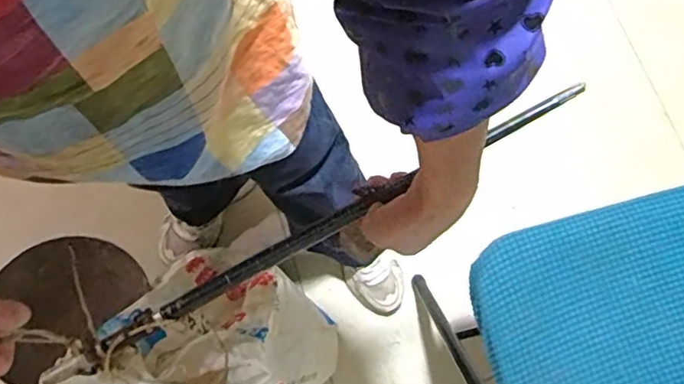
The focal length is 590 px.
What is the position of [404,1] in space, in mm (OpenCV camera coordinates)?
(27, -84, 257)

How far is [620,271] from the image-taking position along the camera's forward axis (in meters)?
0.68

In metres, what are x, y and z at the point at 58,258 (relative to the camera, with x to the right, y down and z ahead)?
(-0.395, 0.093, 0.823)

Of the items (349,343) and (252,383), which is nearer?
(252,383)

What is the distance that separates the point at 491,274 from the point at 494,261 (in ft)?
0.06

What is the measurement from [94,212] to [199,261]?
1.469ft

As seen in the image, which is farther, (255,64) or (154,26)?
(255,64)

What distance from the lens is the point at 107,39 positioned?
0.32 m

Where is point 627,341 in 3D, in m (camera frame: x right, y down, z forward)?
(0.325, 0.170, 0.665)

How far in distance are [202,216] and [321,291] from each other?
0.841 feet

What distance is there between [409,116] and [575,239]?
0.46m

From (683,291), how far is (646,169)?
20.88 inches

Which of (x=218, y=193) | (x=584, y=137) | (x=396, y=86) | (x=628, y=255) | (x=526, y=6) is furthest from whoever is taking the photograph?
(x=584, y=137)

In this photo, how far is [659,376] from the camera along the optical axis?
0.66 m

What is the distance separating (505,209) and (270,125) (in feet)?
2.12

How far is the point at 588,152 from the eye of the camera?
3.797ft

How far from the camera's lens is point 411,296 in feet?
3.57

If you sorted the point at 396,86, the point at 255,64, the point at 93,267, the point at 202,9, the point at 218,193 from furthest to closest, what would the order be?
1. the point at 218,193
2. the point at 93,267
3. the point at 255,64
4. the point at 202,9
5. the point at 396,86

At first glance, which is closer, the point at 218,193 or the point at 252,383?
the point at 252,383

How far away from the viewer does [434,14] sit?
25.6 cm

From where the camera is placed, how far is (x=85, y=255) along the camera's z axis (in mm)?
860

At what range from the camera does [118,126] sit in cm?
40.8

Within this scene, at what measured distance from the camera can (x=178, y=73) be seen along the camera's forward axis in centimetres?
40.2
